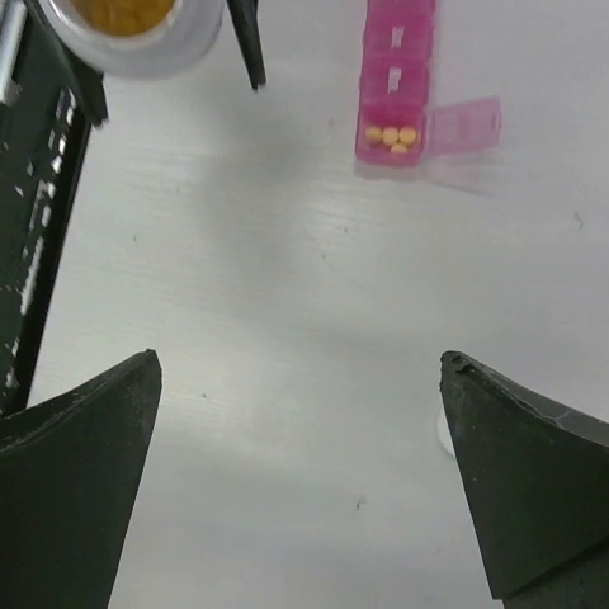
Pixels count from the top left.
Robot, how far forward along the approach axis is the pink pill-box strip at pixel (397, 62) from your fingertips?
20.5 centimeters
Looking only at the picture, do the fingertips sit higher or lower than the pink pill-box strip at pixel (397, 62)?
lower
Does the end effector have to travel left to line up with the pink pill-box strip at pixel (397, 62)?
no
